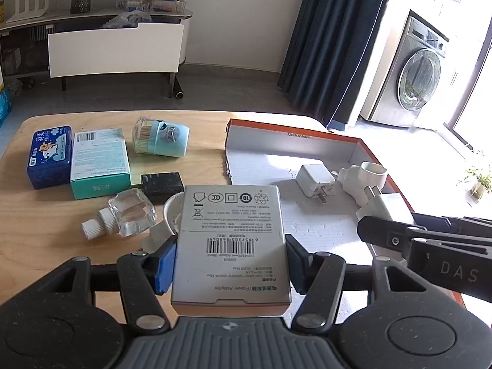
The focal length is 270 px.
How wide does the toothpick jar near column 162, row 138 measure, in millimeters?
Approx. 45 mm.
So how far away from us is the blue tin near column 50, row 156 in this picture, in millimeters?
Approx. 268 mm.
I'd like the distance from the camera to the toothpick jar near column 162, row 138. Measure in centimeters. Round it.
Approx. 33 cm.
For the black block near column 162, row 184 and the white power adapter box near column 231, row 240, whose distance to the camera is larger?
The black block.
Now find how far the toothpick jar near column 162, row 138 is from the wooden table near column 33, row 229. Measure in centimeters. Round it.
Approx. 19 cm.
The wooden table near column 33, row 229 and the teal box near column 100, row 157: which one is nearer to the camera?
The wooden table.
